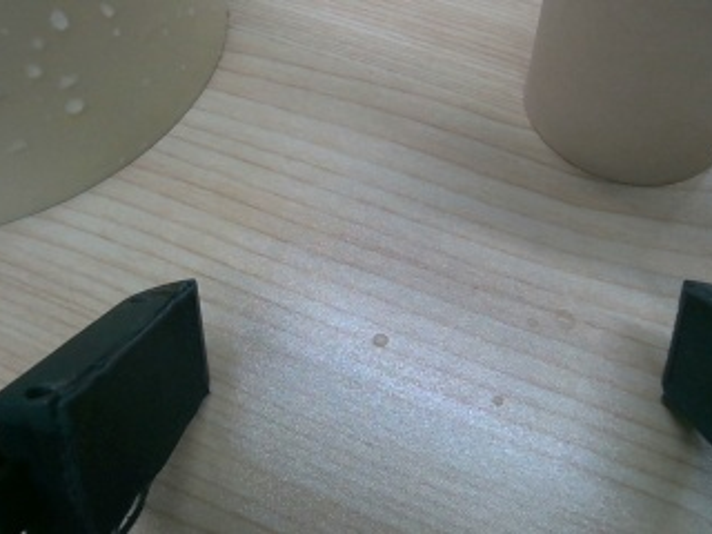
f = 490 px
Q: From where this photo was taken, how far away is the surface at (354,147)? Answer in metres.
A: 0.126 m
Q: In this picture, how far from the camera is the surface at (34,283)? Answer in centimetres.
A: 11.6 cm
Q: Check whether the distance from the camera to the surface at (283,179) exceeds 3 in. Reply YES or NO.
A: YES
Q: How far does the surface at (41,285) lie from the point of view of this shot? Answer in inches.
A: 4.5 in
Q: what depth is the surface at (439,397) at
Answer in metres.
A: 0.097 m
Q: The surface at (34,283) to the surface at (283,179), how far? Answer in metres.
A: 0.062 m
